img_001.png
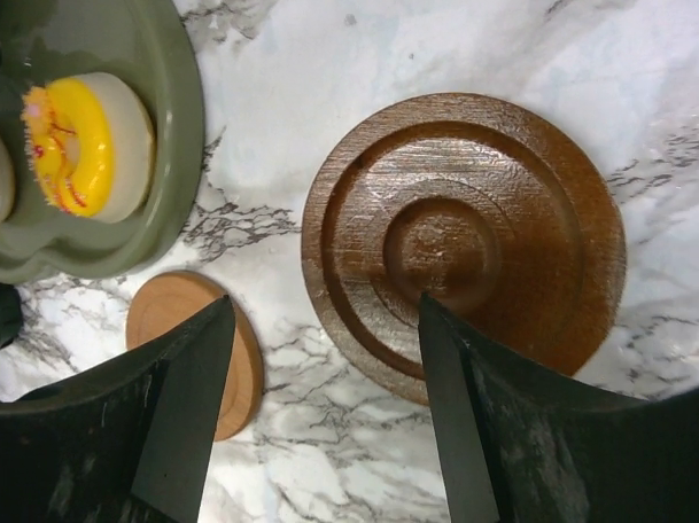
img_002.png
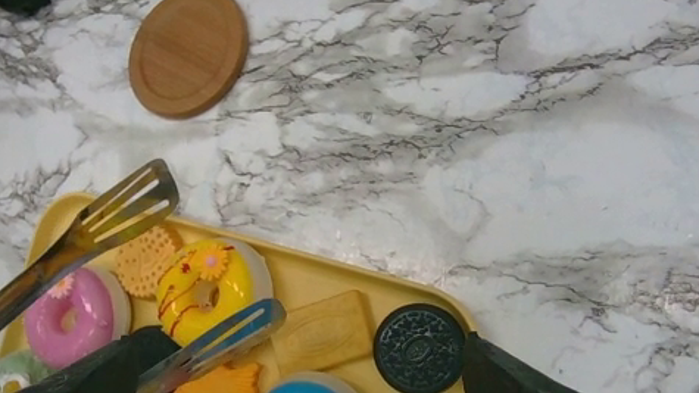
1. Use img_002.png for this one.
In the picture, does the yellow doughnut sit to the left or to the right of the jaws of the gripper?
Left
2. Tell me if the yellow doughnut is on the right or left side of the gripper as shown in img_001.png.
Left
